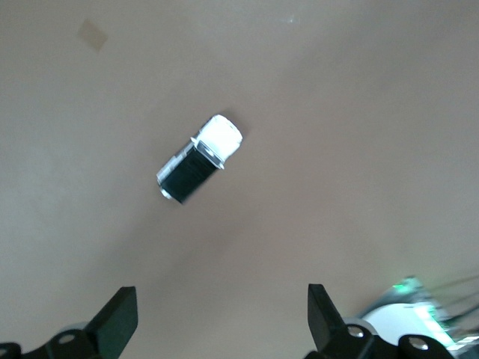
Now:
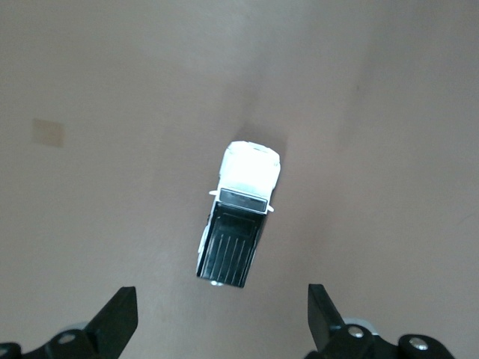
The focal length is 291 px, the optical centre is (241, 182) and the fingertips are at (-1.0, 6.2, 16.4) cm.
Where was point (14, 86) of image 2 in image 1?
out of view
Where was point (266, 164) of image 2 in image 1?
[232, 139]
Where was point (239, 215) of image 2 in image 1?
[203, 161]
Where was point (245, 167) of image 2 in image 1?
[219, 134]
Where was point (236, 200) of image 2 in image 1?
[205, 152]
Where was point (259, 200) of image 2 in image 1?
[218, 158]
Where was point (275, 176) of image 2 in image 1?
[234, 149]
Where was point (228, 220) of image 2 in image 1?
[195, 161]
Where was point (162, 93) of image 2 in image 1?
[189, 58]
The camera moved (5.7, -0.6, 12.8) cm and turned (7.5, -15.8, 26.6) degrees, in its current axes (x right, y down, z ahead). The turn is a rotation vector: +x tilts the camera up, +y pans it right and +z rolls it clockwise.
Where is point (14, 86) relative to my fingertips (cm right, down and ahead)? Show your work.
In image 1: out of view, so can't triangulate
Depth ≈ 26.4 cm
Right of the camera ≈ -20.8 cm
Down from the camera ≈ -8.9 cm
Offset = (right, down, depth) − fingertips = (-20.8, -8.9, 26.4) − (-1.0, 6.2, 16.4) = (-19.8, -15.1, 10.0) cm
Between the fingers? no
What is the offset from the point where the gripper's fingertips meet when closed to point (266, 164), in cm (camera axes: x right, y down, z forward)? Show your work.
In image 1: (232, 139)
Lens distortion: small
Without the rotation = (232, 139) rotated by (-7.5, 15.8, -26.6) degrees = (301, 166)
Parallax in x = 301 − 266 = 35 px
Pixels from centre = 301 − 241 = 60 px
Depth = (focal length × move right − pixels from centre × move ahead) ÷ parallax = (291 × 5.7 − 60 × 12.8) ÷ 35 = (1658.7 − 768) ÷ 35 = 890.7 ÷ 35 = 25.4 cm
Right of the camera = (x − centre x) × depth ÷ focal length = (266 − 241) × 25.4 ÷ 291 = 2.2 cm
Down from the camera = (y − centre y) × depth ÷ focal length = (164 − 182) × 25.4 ÷ 291 = -1.6 cm
Offset = (right, down, depth) − fingertips = (2.2, -1.6, 25.4) − (-1.0, 6.2, 16.4) = (3.2, -7.8, 9.0) cm
Between the fingers? no
